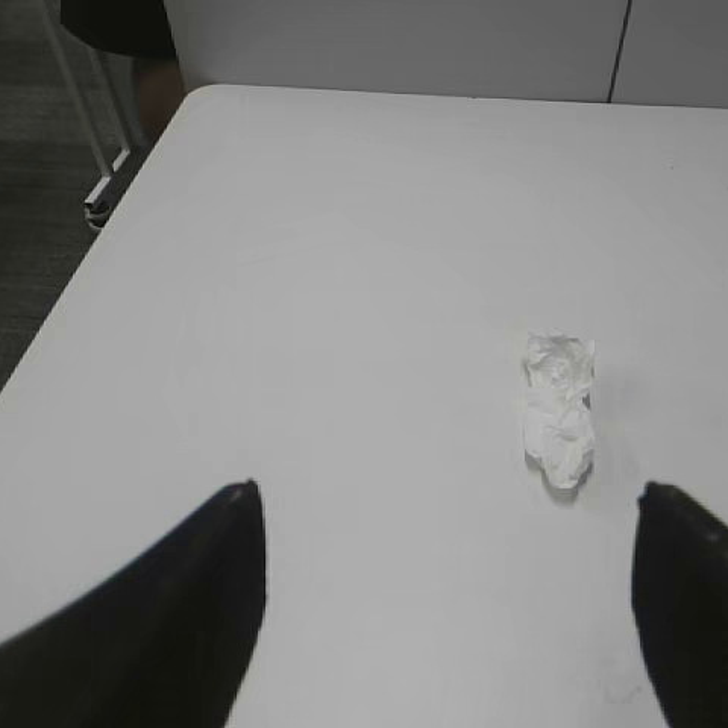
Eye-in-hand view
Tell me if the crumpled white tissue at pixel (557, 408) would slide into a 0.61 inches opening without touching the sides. No.
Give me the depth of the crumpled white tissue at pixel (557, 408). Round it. 41 centimeters.
